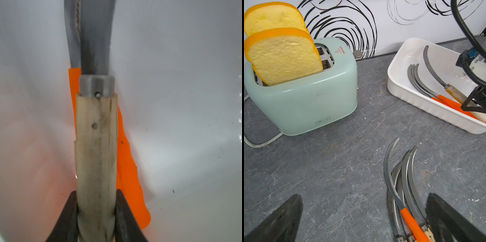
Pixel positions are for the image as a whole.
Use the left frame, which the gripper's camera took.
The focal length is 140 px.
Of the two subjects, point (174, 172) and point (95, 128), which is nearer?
point (95, 128)

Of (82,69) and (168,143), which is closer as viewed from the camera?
(82,69)

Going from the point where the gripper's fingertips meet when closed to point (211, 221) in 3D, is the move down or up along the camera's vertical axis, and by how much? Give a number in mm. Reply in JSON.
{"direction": "down", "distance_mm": 44}

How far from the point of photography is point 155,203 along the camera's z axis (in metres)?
0.17

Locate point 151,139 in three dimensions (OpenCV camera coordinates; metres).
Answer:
(0.032, 0.018, 0.156)

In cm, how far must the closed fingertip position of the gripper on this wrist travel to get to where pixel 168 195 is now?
11.5

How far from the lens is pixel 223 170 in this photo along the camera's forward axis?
0.18m

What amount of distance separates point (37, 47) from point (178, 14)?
0.13 m

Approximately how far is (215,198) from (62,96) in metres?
0.19

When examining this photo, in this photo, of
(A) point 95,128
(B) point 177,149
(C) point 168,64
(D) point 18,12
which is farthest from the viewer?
(B) point 177,149

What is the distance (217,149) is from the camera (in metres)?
0.18

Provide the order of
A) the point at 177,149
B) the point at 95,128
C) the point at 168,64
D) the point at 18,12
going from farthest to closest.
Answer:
the point at 177,149
the point at 168,64
the point at 18,12
the point at 95,128

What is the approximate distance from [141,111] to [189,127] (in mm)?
59

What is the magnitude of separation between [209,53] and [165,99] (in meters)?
0.06

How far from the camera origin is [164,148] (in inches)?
6.44

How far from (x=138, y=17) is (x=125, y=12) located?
0.039 ft

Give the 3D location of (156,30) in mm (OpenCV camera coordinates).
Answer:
(31, -78, 133)

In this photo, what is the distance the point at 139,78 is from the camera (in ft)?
0.45

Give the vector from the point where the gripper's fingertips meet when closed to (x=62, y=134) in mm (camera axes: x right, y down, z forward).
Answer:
(-40, -39, 30)

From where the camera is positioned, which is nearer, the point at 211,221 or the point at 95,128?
the point at 95,128

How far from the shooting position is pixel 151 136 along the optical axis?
0.511 ft

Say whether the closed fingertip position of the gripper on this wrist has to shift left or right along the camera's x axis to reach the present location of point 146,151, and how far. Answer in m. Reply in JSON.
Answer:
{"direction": "right", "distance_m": 0.044}

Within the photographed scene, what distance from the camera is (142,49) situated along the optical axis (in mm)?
133

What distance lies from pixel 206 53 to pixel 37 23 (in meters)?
0.16

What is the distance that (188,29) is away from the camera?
14.2 cm

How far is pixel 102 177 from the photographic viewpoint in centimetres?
6.5

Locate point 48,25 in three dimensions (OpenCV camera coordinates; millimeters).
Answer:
(-60, -74, 103)
